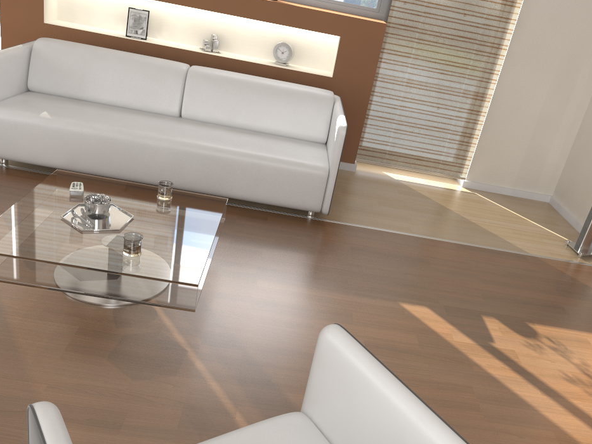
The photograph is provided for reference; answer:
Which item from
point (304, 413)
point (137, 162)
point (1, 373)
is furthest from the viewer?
point (137, 162)

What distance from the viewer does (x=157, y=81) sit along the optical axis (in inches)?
154

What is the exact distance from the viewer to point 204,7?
14.0 ft

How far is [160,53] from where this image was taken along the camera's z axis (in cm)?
441

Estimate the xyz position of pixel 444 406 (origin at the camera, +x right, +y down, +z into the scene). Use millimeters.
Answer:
(600, 747, 2254)

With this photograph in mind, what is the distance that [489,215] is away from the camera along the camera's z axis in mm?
4366

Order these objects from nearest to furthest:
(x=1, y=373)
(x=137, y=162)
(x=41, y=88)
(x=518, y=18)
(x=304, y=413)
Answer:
(x=304, y=413) < (x=1, y=373) < (x=137, y=162) < (x=41, y=88) < (x=518, y=18)

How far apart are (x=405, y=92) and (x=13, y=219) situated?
3184mm

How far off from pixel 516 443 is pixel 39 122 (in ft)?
10.1

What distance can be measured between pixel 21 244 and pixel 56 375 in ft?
1.80

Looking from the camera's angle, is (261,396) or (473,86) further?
(473,86)

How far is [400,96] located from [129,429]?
3.50m

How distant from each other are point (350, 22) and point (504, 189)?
1981 millimetres

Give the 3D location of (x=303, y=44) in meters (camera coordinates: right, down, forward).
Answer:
(0.06, -1.45, 4.60)

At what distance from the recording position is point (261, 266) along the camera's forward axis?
9.92 ft

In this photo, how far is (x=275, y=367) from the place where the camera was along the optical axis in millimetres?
2296

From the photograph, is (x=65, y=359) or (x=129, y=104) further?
(x=129, y=104)

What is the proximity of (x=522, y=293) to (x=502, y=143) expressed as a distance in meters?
1.89

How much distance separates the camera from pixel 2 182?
134 inches

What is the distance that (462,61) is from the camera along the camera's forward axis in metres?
4.46

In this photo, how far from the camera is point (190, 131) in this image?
3.69 m

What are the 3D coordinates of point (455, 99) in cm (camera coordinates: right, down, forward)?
(131, -100, 459)
